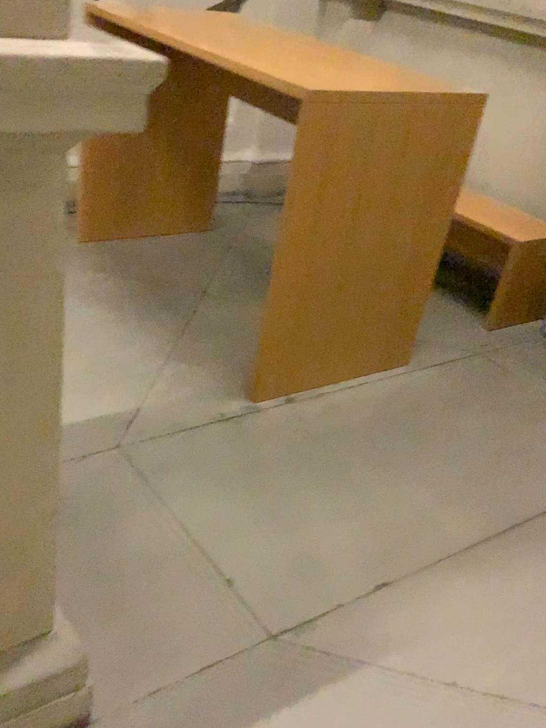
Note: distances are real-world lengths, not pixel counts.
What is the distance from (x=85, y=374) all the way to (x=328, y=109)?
1242 mm

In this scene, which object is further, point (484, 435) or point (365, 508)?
point (484, 435)

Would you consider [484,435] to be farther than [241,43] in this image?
No

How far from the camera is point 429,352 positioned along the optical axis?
338 cm

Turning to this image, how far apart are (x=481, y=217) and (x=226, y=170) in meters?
1.75

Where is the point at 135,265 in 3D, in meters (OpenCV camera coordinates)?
(-0.66, -0.48, 3.71)

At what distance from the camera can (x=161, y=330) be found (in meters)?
3.15

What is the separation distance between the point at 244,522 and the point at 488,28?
3.19 meters

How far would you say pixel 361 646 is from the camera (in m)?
1.91

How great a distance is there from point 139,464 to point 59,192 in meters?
1.41

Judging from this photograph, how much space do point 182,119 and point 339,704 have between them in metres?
2.90

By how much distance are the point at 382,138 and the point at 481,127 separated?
5.98 ft

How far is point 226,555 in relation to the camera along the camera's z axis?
2.10 meters

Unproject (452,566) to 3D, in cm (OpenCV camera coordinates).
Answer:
(51, 58, 223)

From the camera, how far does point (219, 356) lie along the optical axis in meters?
3.06

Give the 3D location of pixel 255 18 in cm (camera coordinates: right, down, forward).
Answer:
(-10, -196, 439)

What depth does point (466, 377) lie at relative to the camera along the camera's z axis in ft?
10.6

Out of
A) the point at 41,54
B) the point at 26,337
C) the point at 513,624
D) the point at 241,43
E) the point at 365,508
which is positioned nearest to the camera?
the point at 41,54

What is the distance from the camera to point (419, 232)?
9.50 feet

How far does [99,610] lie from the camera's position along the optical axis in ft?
6.08

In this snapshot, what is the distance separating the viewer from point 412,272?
2979 millimetres

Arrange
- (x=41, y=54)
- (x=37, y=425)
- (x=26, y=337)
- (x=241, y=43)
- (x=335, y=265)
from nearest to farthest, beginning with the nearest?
(x=41, y=54), (x=26, y=337), (x=37, y=425), (x=335, y=265), (x=241, y=43)

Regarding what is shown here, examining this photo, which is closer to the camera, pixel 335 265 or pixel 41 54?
pixel 41 54
